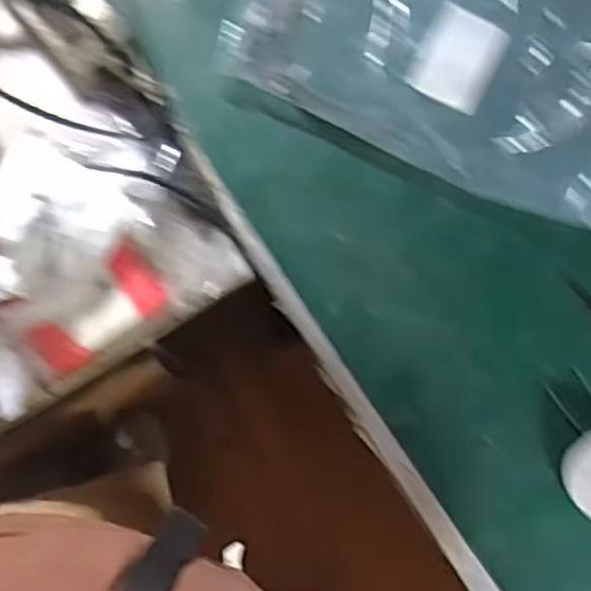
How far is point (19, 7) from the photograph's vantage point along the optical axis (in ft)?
1.743

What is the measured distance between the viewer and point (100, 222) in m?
0.486

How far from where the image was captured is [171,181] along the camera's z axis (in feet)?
1.727

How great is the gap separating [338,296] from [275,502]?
32.20 inches

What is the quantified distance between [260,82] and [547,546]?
15.59 inches

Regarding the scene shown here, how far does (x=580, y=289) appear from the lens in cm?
54.5

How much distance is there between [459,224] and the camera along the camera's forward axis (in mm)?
555

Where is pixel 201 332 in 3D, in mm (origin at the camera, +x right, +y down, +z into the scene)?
(-172, 68, 1307)

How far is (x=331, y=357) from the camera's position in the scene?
20.79 inches

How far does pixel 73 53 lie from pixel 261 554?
972 mm

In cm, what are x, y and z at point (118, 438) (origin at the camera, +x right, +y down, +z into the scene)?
(-29.5, 23.7, 118.8)

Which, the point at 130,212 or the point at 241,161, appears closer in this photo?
the point at 130,212

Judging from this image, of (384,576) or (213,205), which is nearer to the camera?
(213,205)

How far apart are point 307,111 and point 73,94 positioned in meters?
0.184

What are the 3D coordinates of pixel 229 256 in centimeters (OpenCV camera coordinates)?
(-4.9, -3.0, 53.3)

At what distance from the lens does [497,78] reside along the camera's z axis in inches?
22.25

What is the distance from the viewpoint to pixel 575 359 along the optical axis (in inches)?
21.05

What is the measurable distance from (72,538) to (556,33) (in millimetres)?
495

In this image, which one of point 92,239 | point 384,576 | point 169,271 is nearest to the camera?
point 92,239

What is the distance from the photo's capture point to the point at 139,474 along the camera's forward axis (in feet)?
2.412

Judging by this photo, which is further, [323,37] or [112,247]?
[323,37]

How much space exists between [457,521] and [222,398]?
821 mm

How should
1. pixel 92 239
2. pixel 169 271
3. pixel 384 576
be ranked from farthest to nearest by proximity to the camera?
pixel 384 576, pixel 169 271, pixel 92 239
